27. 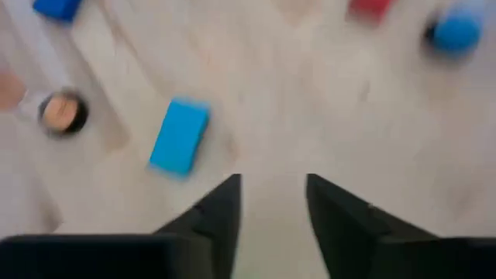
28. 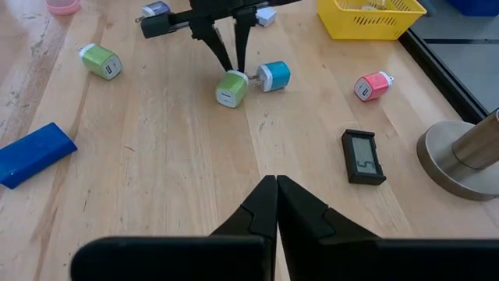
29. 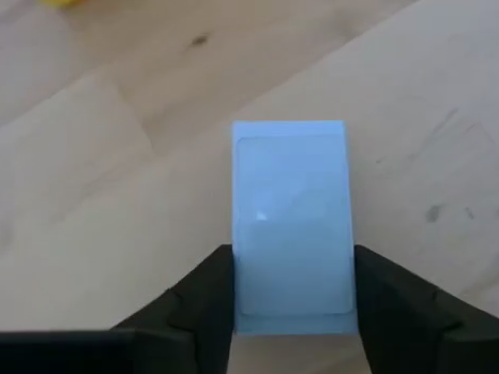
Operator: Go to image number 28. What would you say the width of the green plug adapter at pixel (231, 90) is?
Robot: 1.2in.
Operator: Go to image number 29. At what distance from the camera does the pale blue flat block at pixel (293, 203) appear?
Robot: 3.7in.
